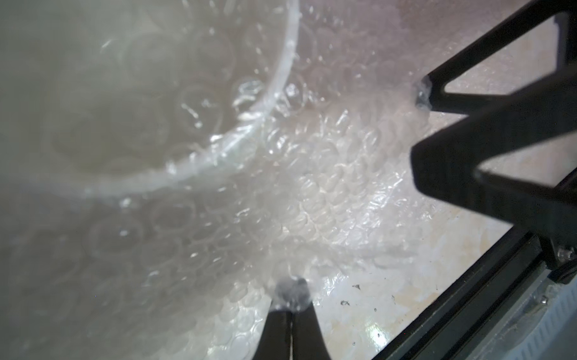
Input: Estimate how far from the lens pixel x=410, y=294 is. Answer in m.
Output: 0.179 metres
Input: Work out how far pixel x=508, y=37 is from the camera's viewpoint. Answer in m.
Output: 0.100 metres
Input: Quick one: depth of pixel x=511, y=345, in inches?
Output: 8.5 inches
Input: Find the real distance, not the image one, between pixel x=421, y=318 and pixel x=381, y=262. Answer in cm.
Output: 6.6 centimetres
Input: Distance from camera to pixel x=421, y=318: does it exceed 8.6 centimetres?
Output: Yes
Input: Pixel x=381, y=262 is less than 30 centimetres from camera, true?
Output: Yes
